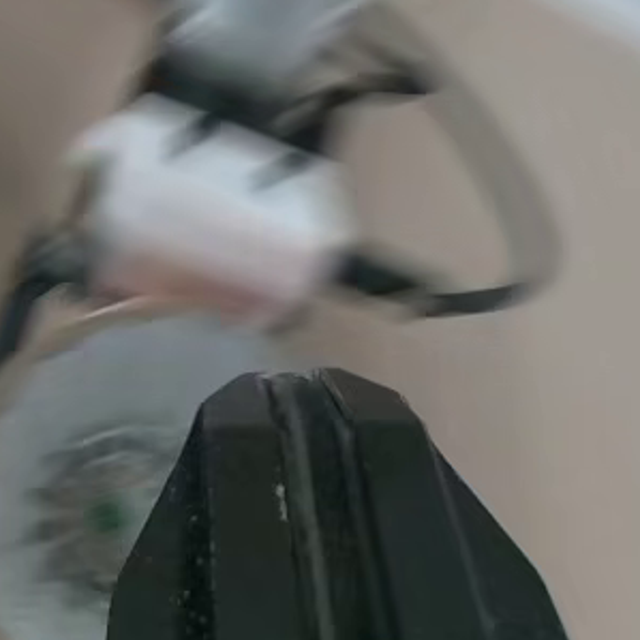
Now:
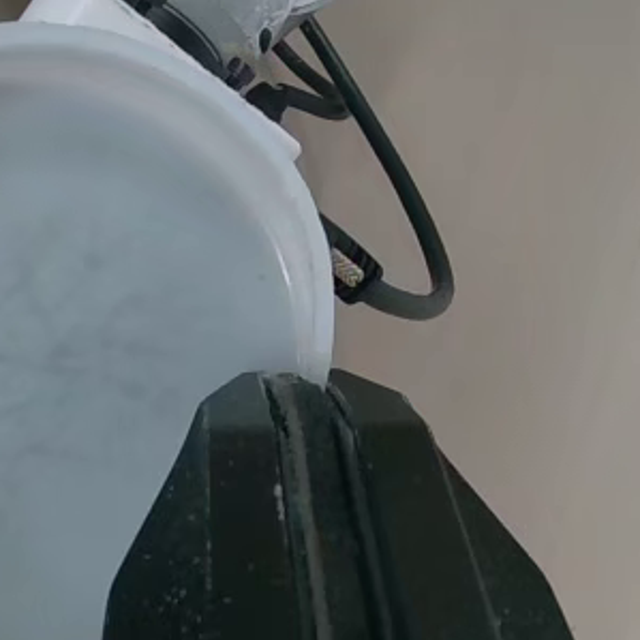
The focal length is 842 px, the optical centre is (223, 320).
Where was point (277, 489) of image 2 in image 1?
on the gripper
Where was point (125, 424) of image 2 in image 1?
hidden
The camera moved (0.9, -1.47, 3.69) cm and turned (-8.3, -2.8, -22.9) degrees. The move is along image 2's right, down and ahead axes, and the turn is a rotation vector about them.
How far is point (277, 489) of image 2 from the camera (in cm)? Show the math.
Same point in image 1: it moves with the camera, so can't triangulate
Estimated depth ≈ 6.9 cm
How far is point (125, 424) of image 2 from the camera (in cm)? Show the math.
Same point in image 1: hidden, so can't triangulate
Estimated depth ≈ 10.8 cm
